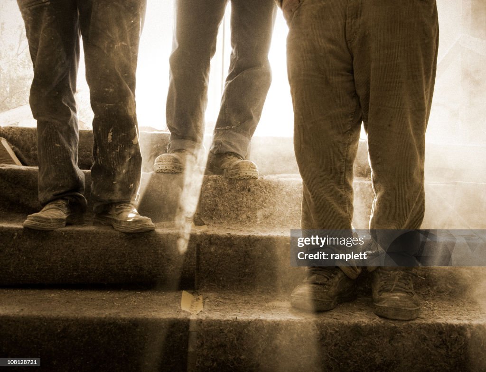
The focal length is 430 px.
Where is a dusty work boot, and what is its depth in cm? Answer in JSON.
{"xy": [322, 289], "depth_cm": 114.5}
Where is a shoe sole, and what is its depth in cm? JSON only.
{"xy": [320, 303], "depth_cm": 112.5}
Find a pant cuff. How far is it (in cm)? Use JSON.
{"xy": [229, 142], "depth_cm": 169.9}
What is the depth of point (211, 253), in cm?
127.6
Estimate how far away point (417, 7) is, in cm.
111.0
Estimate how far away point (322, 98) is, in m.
1.19
